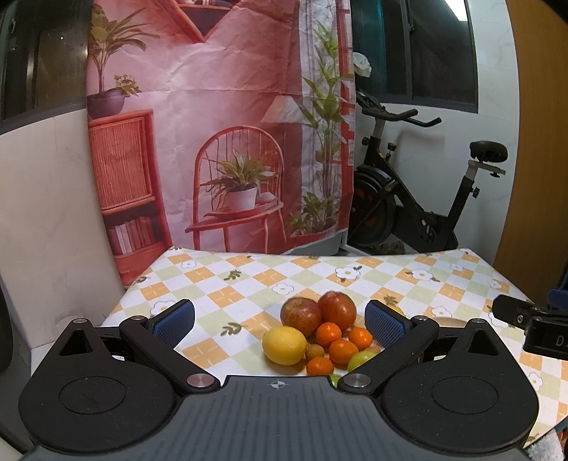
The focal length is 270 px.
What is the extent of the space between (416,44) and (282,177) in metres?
1.388

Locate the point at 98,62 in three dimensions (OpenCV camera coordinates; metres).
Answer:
(-0.544, -0.535, 0.525)

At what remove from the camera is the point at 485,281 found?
50.0 cm

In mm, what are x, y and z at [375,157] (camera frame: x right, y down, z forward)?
(555, -472, 1397)

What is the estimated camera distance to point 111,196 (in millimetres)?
709

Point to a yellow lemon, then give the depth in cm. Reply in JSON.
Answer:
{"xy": [284, 344], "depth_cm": 33.5}

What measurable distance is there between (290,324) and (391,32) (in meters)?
2.092

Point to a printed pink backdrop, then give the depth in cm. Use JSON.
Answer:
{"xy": [220, 123], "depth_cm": 87.8}

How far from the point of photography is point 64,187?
2.671ft

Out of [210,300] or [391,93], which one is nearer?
[210,300]

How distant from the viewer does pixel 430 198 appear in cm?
144.3

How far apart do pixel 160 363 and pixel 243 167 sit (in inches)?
39.13

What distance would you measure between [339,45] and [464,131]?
84.1cm

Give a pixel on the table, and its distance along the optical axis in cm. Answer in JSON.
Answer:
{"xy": [249, 279], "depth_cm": 56.9}

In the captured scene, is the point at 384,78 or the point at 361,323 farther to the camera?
the point at 384,78

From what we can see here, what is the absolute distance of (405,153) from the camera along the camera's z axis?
1.508 m

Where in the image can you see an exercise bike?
(408, 199)

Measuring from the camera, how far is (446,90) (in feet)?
3.966

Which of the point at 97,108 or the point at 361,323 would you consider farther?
the point at 97,108

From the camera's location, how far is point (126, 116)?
2.142 ft

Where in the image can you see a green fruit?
[359,359]

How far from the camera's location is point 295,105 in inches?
41.41
